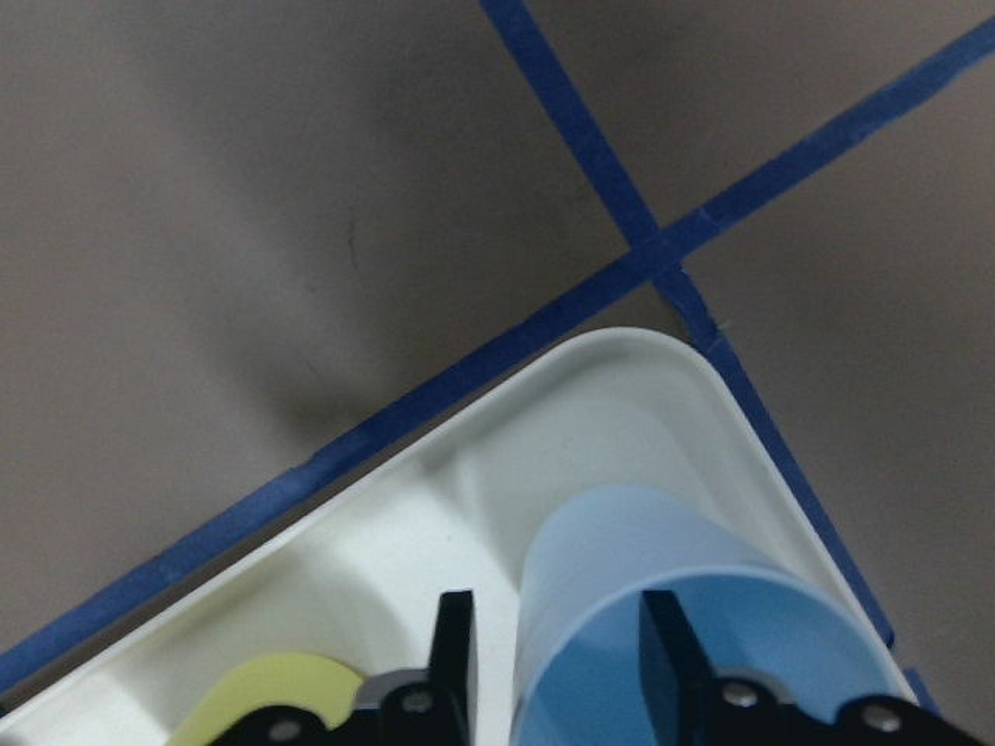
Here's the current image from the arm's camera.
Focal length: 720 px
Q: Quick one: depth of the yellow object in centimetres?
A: About 20.0 cm.
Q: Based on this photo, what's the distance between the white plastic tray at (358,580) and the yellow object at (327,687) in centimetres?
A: About 3.0 cm.
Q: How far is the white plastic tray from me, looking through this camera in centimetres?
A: About 21.0 cm.
